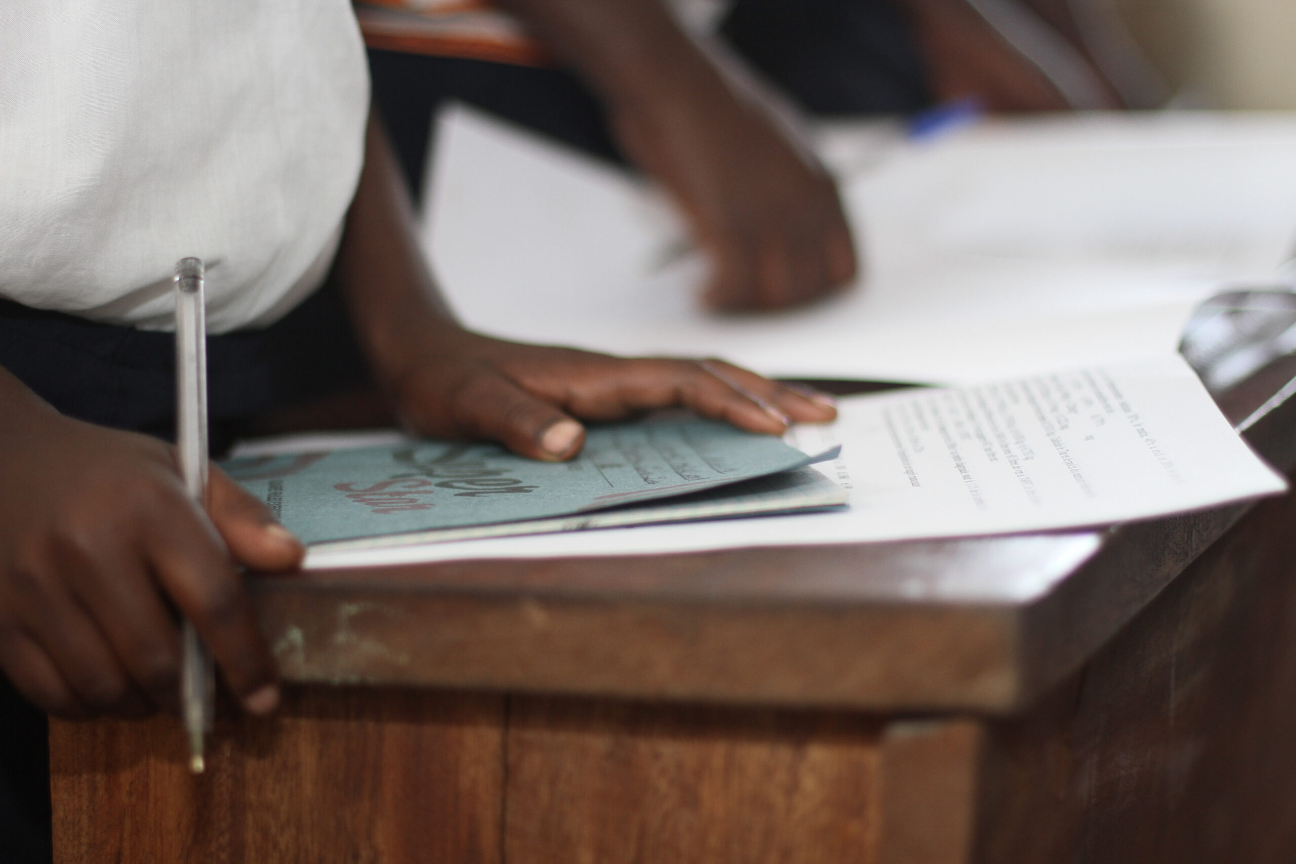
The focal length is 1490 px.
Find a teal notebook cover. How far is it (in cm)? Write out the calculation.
Location: (507, 481)
Edge pixels: (232, 476), (834, 455)
Size in the image = √((834 − 232)² + (476 − 455)²) = 602 px
Actual size ≈ 17.5 cm
Depth = focal length × actual size ÷ size in the image = 1490 × 17.5 ÷ 602 = 43.3 cm
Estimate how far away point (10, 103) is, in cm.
41.7
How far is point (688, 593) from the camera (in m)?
0.354
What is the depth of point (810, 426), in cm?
48.8
